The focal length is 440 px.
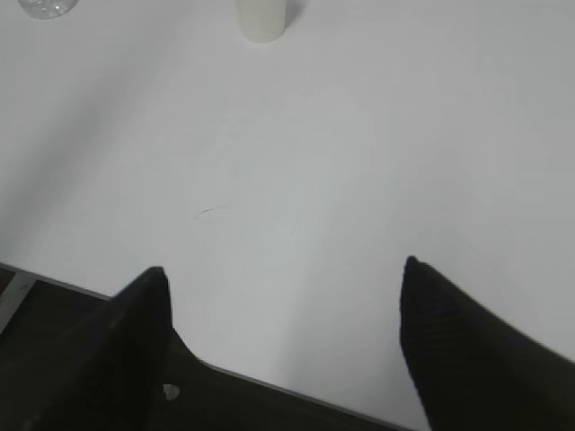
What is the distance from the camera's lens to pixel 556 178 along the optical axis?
40.2cm

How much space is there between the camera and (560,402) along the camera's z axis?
6.3 cm

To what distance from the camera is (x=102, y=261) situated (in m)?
0.365

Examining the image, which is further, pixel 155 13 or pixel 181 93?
pixel 155 13

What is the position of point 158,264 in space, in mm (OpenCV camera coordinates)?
(-107, 53, 362)

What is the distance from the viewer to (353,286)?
0.348 meters

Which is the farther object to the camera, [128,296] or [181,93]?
[181,93]

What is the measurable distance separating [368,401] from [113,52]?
456 mm

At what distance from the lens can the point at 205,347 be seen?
0.324 m

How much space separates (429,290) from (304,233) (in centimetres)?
27.1

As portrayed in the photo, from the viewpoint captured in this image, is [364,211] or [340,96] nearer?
[364,211]

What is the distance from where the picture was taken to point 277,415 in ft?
2.998

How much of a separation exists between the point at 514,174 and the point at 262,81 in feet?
0.885

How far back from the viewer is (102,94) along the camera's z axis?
47.6cm

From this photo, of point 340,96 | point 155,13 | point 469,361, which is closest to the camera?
point 469,361

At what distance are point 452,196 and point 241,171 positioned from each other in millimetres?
193

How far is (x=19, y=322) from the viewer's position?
0.994 metres

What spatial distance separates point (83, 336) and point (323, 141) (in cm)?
36.8

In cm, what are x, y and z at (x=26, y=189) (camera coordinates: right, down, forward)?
(-24.1, -0.9, 40.7)

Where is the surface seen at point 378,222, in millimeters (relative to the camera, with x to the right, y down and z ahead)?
(77, 20, 380)

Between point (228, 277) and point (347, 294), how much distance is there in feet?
0.312

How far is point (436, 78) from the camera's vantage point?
480mm

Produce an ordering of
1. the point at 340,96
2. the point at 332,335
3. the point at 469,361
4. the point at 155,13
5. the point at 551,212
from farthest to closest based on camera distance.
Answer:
the point at 155,13 > the point at 340,96 > the point at 551,212 > the point at 332,335 > the point at 469,361
